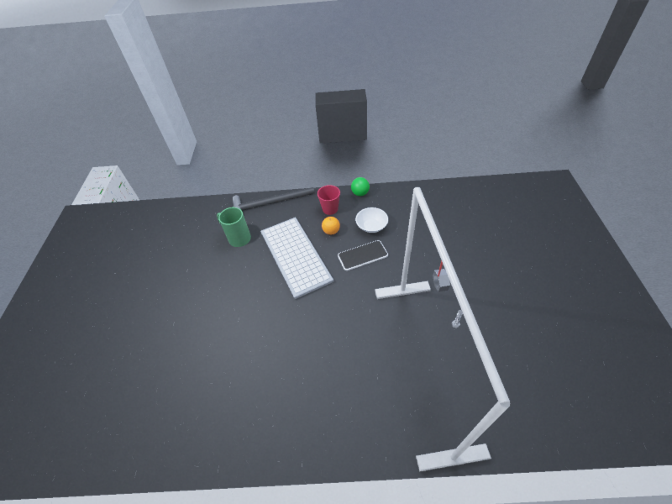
How long would a straight line from the phone at (362,255) to the mug at (234,230) be? In metres, please. Answer in JSON. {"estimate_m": 0.41}
What's the depth to the mug at (234,230)? In metres, please. Answer in JSON. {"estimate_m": 1.21}
How far is it from the hammer at (271,199) over to the bowl at (371,219)? In metres, please. Answer in JSON. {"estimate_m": 0.37}
Is the separation between the hammer at (271,199) and the camera under 2.5 m? Answer in JSON. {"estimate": true}
For the log: distance between pixel (401,457) and pixel (322,191)? In metres, please. Answer in JSON. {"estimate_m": 0.84}
The phone at (362,255) is how far from the camera? In metres, please. Answer in JSON. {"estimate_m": 1.20}
